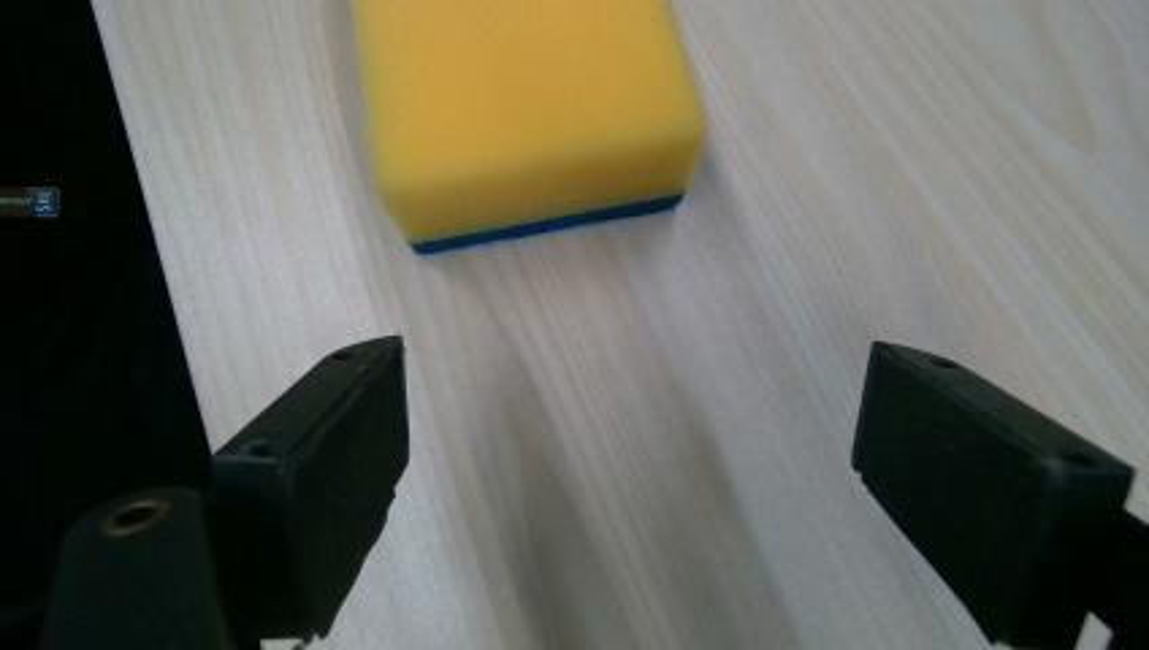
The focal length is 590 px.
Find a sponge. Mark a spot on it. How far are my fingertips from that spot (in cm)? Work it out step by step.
Where the fingertips would meet: at (620, 358), depth: about 11.2 cm
Sponge: at (524, 109), depth: about 12.1 cm
Ahead = object depth - fingertip depth = 12.1 - 11.2 = 0.9 cm
Right of the fingertips: about -1.9 cm
Down from the fingertips: about -5.1 cm
Distance = sqrt(ahead^2 + right^2 + down^2) = sqrt(0.9^2 + (-1.9)^2 + (-5.1)^2) = 5.5 cm
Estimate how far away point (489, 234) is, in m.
0.145
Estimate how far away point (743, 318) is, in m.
0.145
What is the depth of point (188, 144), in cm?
15.7
